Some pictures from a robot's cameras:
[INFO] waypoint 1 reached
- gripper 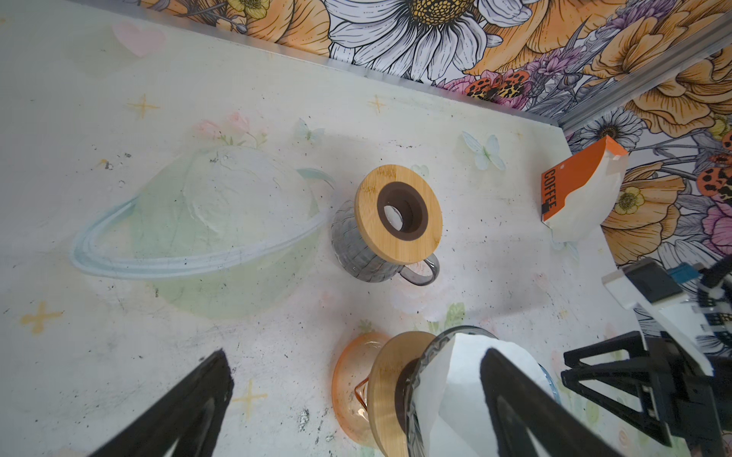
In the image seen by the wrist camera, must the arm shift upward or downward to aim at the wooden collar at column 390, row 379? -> down
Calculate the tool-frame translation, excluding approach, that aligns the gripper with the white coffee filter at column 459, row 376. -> right: 2.5 inches, down: 2.4 inches
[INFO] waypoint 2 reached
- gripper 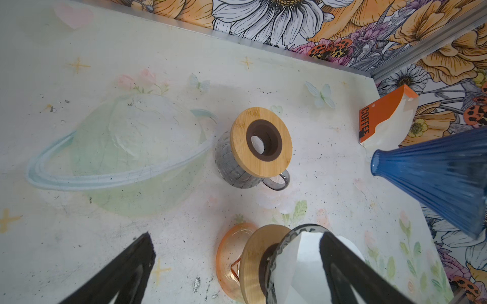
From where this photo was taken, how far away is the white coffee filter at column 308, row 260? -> 5.8 inches
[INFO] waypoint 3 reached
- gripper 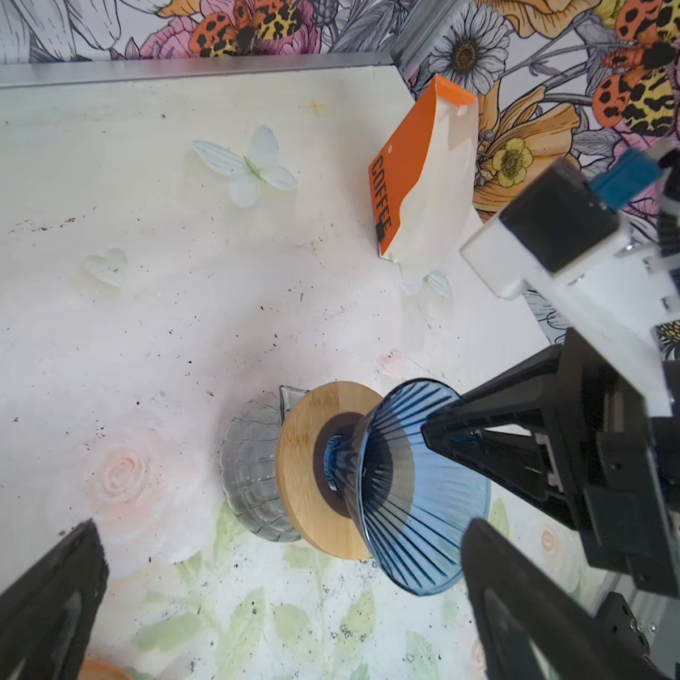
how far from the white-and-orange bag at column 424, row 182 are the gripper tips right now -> 15.2 inches
